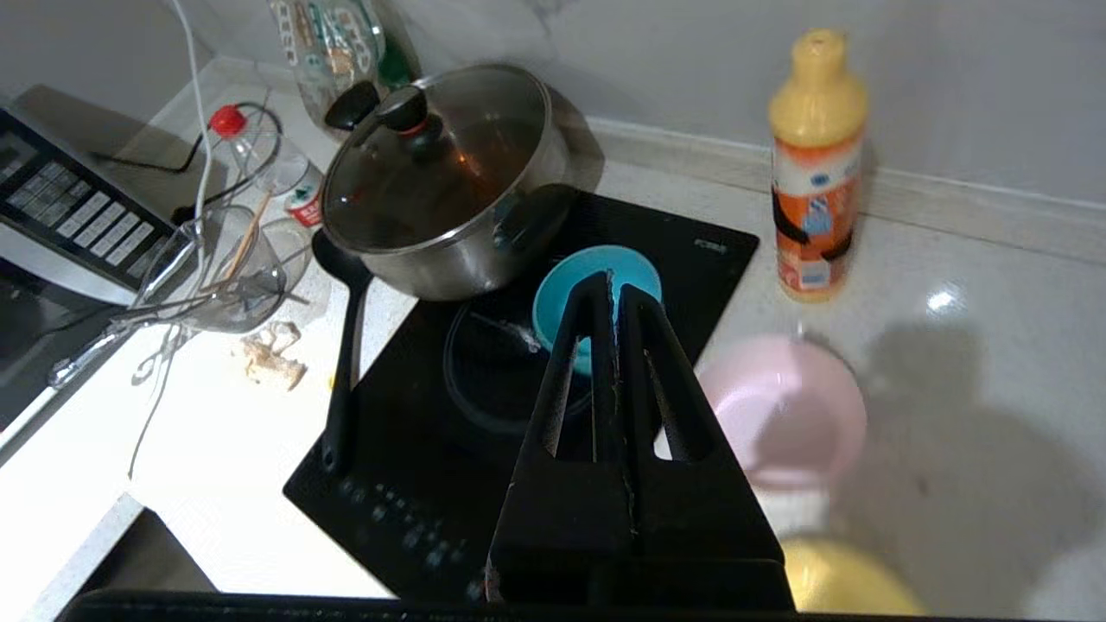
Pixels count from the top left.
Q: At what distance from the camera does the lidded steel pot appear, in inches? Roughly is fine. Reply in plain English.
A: The camera is 23 inches from the lidded steel pot.
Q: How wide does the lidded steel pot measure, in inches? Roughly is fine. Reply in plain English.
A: About 9 inches.
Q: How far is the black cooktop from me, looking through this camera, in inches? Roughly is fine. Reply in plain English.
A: The black cooktop sits about 20 inches away.
